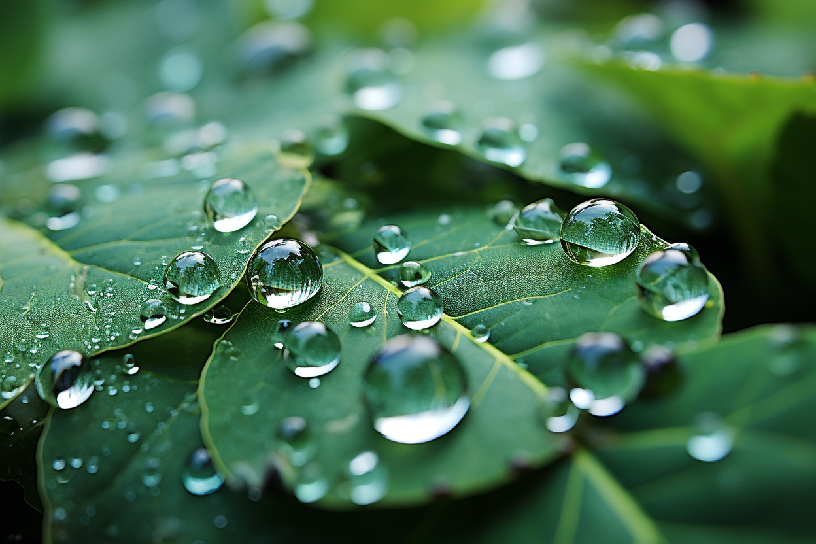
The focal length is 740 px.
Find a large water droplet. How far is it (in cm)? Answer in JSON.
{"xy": [600, 233], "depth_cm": 4.1}
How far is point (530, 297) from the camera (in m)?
0.041
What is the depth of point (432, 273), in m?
0.044
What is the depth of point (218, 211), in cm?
4.7
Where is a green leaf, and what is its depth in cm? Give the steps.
Pixel: (530, 289)
Edges: (339, 235), (713, 341)
Span in pixels = √((713 − 339)² + (341 − 235)²) = 389 px
True span ≈ 2.2 cm
Depth = focal length × true span / span in pixels = 740 × 2.2 / 389 = 4.2 cm
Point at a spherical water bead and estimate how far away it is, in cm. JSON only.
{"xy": [415, 390], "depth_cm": 3.5}
